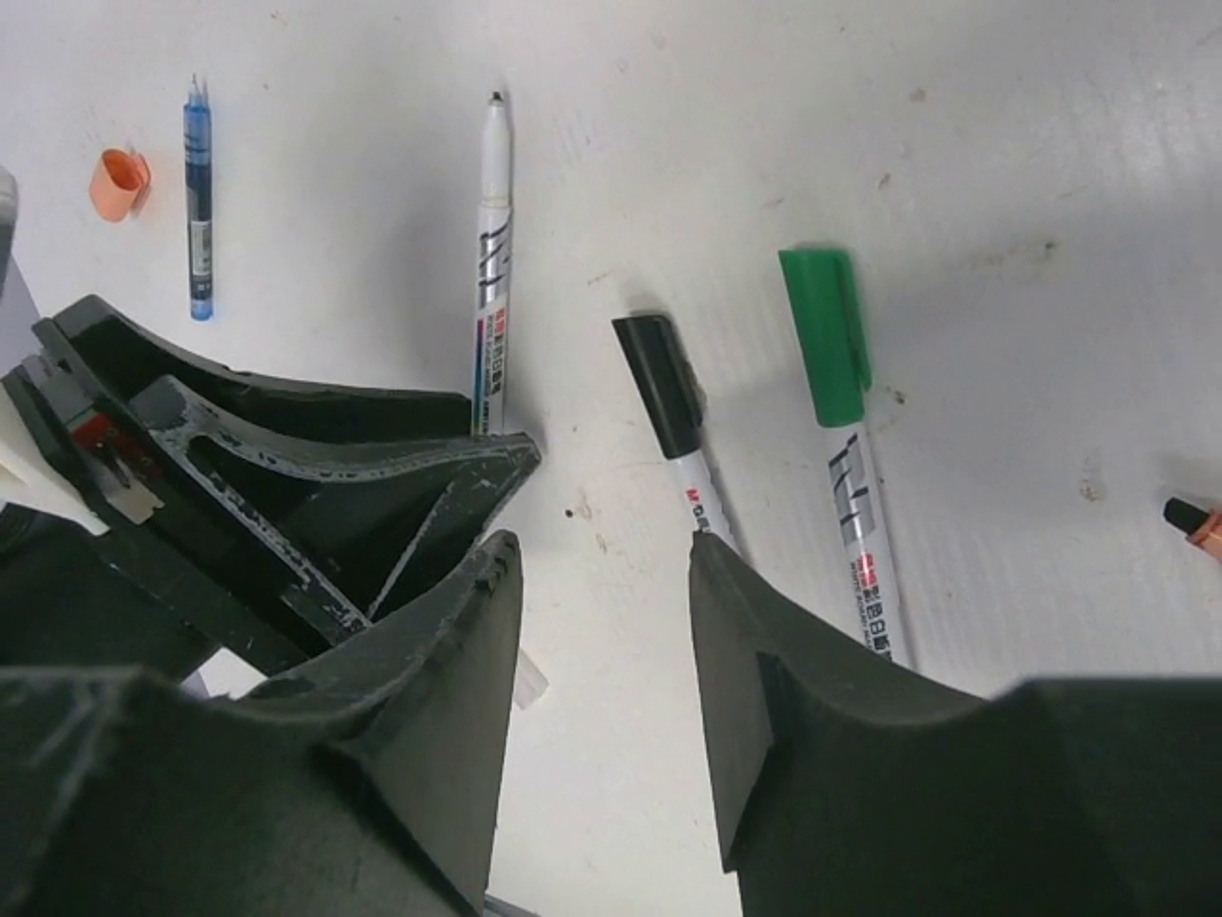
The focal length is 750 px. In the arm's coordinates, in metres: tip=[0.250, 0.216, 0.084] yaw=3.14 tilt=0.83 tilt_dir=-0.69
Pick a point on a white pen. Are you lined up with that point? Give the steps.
White pen: at (499, 144)
Going straight down, the gripper lands at: (772, 456)
Error right in the picture ≈ -0.097 m
Error up in the picture ≈ 0.076 m
Picture right, in the arm's axes = (cos(yaw), sin(yaw)) = (cos(3.14), sin(3.14)) = (-1.000, 0.002)
Picture up, in the arm's axes = (-sin(yaw), cos(yaw)) = (-0.002, -1.000)
Move = error right * picture right + error up * picture up = -0.097 * (-1.000, 0.002) + 0.076 * (-0.002, -1.000) = (0.097, -0.076) m
New position = tip + move = (0.250, 0.216) + (0.097, -0.076) = (0.347, 0.140) m
Distance to move = sqrt(0.097^2 + (-0.076)^2) = 0.123 m
Lined up (within 0.02 m)? 0.123 >= 0.02, so no
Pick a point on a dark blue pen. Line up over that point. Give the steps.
Dark blue pen: at (197, 119)
Going straight down, the gripper lands at: (772, 456)
Error right in the picture ≈ -0.285 m
Error up in the picture ≈ 0.089 m
Picture right, in the arm's axes = (cos(yaw), sin(yaw)) = (cos(3.14), sin(3.14)) = (-1.000, 0.002)
Picture up, in the arm's axes = (-sin(yaw), cos(yaw)) = (-0.002, -1.000)
Move = error right * picture right + error up * picture up = -0.285 * (-1.000, 0.002) + 0.089 * (-0.002, -1.000) = (0.285, -0.090) m
New position = tip + move = (0.250, 0.216) + (0.285, -0.090) = (0.535, 0.126) m
Distance to move = sqrt(0.285^2 + (-0.090)^2) = 0.299 m
Lined up before moving (within 0.02 m)? 0.299 >= 0.02, so no
